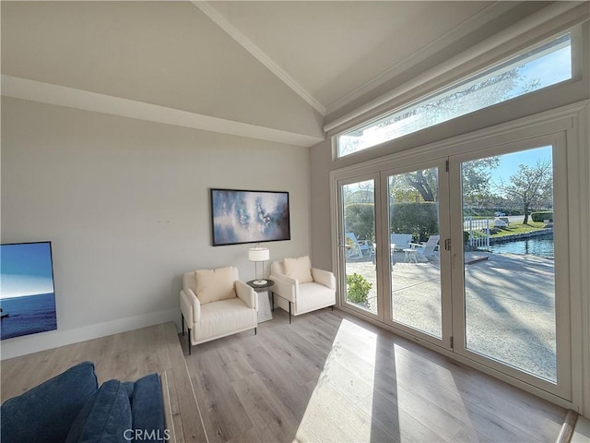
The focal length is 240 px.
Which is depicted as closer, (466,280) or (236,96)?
(466,280)

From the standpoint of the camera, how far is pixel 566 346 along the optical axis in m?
1.90

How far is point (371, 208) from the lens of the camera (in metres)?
3.46

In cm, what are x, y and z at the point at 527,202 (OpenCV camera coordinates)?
(202, -16, 210)

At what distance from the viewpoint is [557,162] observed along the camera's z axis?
6.25 feet

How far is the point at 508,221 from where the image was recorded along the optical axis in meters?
2.23

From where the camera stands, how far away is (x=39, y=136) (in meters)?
2.62

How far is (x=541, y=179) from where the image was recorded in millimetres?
2018

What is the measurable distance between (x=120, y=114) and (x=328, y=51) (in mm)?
2707

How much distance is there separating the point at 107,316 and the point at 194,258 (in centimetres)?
118

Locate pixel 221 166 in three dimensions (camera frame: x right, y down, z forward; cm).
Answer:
(-111, -83, 367)

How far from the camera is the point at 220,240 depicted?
3.65m

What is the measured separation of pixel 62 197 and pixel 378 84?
4051mm

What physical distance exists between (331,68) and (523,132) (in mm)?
2308

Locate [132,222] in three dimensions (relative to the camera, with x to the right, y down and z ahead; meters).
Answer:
(-2.07, 0.02, 3.08)

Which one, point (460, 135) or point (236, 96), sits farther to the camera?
point (236, 96)

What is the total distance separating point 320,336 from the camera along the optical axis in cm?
308

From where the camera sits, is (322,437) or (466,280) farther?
(466,280)

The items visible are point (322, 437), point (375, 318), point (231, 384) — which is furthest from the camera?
point (375, 318)

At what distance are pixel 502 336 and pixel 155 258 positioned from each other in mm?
3955

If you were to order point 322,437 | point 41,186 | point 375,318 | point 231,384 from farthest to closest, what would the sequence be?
point 375,318 → point 41,186 → point 231,384 → point 322,437

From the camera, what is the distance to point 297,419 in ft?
6.01

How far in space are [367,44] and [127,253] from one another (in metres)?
3.86
